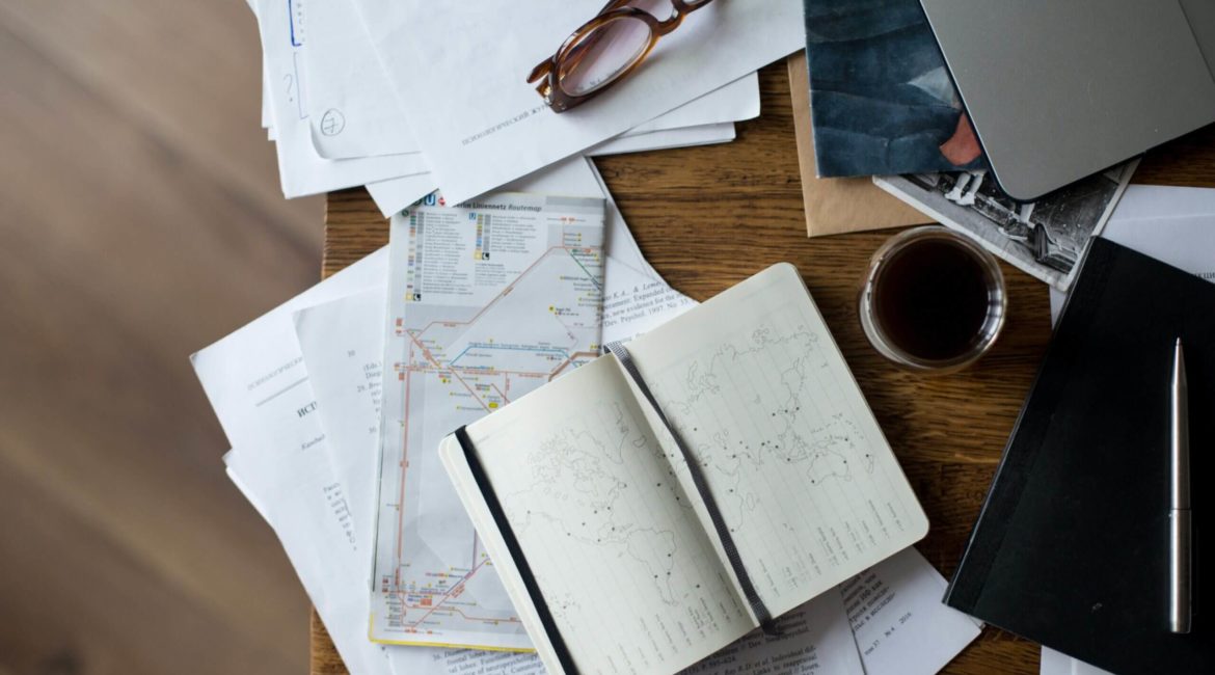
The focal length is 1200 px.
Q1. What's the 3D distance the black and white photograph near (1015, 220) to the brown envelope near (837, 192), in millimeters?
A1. 84 millimeters

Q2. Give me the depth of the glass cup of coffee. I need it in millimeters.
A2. 545 millimeters

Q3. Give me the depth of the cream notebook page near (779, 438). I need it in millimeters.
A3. 556 millimeters

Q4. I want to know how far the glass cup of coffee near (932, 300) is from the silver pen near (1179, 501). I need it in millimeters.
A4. 144 millimeters

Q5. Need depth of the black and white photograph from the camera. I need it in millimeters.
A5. 565 millimeters

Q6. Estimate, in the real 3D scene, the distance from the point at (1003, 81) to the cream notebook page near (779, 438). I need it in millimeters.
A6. 195 millimeters

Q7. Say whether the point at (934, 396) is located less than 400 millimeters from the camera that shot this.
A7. No

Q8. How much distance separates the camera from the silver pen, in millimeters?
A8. 543 millimeters

